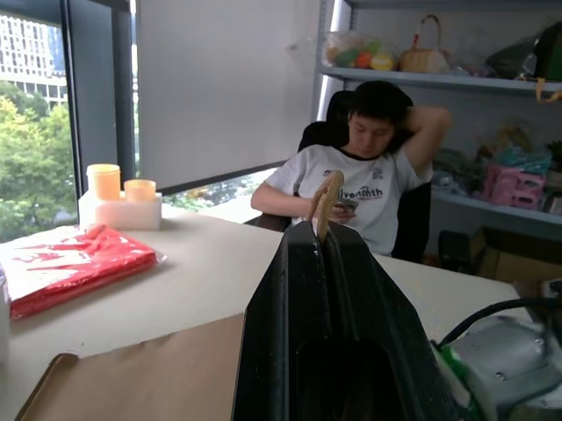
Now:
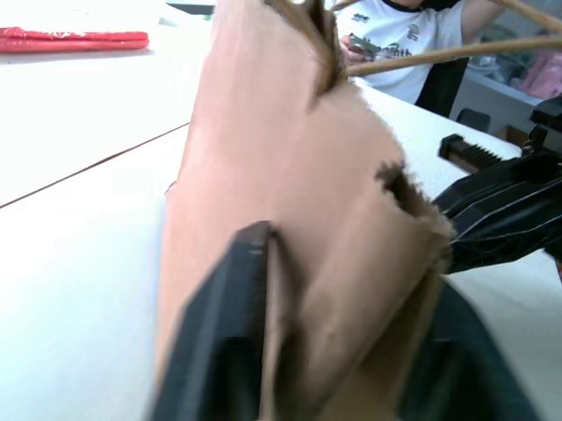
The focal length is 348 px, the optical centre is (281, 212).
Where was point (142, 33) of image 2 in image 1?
[150, 254]
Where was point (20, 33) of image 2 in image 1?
[42, 295]
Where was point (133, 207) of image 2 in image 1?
out of view
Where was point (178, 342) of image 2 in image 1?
on the gripper
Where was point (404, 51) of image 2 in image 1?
[374, 190]
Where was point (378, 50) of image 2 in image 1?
[353, 196]
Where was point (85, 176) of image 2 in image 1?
out of view
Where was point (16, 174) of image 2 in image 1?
out of view
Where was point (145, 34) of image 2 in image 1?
[152, 254]
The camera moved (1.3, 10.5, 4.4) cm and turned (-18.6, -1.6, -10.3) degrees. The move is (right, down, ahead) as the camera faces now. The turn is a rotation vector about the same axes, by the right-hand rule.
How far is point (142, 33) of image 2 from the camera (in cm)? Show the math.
Match in image 1: (150, 254)
Lens distortion: small
Without the rotation = (150, 254) rotated by (18.6, 1.6, 10.3) degrees = (163, 117)
Shift in y = 117 - 33 = 84 px
Pixels from centre = 117 - 212 = -95 px
Depth = (focal length * move down - pixels from centre * move ahead) / shift = (348 * 10.5 - (-95) * 4.4) / 84 = (3654 - (-418)) / 84 = 4072 / 84 = 48.5 cm
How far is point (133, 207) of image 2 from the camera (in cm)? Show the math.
Match in image 1: out of view, so can't triangulate
Depth ~ 24.0 cm
